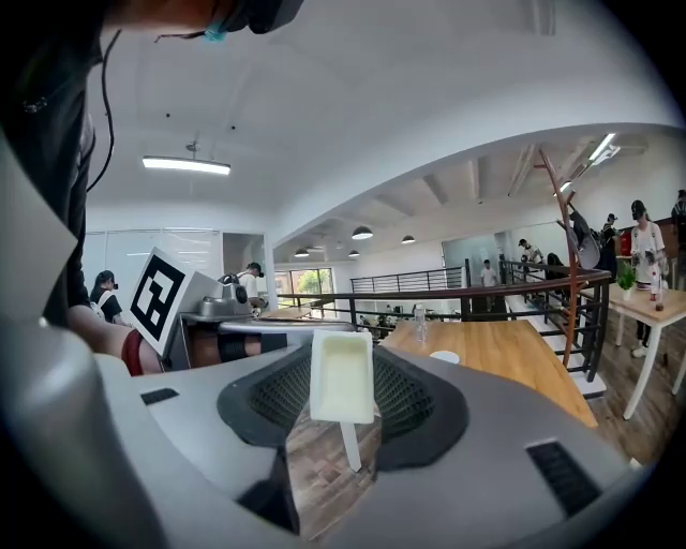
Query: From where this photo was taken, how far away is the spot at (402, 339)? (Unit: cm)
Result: roughly 100.3 centimetres
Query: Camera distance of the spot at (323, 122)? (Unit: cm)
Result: roughly 196.7 centimetres
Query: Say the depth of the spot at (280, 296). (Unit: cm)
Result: roughly 334.7 centimetres
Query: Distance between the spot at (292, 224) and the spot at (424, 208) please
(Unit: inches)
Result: roughly 206.9 inches
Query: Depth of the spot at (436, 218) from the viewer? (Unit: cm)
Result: roughly 592.7 centimetres
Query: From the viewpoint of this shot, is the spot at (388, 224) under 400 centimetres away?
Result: no
